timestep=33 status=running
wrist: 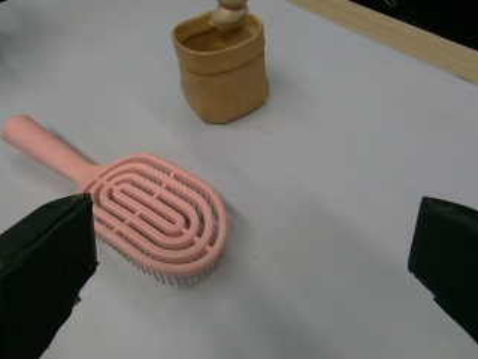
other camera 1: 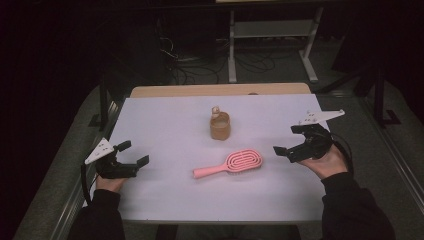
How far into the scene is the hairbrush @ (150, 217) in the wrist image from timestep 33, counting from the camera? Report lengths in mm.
Somewhere near 215 millimeters.
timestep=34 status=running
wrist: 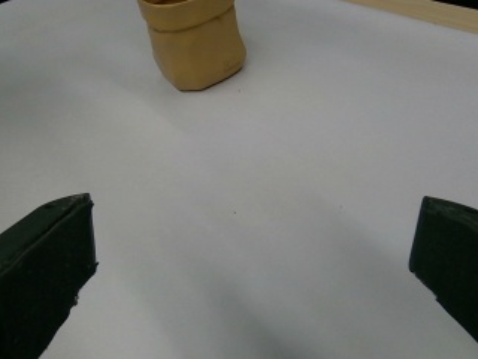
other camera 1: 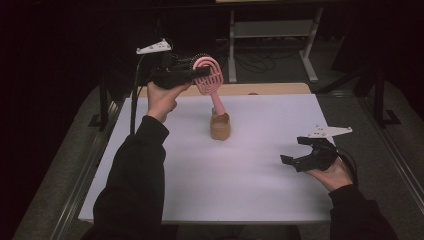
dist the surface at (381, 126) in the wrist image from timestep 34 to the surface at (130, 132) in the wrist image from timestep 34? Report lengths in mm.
That's roughly 196 millimeters.
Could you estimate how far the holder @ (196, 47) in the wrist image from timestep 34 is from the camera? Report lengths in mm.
It's roughly 260 millimeters from the lens.
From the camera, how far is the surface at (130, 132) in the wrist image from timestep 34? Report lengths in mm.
267 millimeters or so.
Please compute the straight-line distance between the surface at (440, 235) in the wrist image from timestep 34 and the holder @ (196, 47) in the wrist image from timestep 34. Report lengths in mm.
My estimate is 232 millimeters.
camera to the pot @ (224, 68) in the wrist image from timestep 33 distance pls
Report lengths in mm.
261 millimeters from the camera.
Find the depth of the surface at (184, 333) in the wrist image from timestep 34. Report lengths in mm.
About 166 millimeters.
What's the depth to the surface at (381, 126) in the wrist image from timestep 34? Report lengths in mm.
Looks like 242 millimeters.
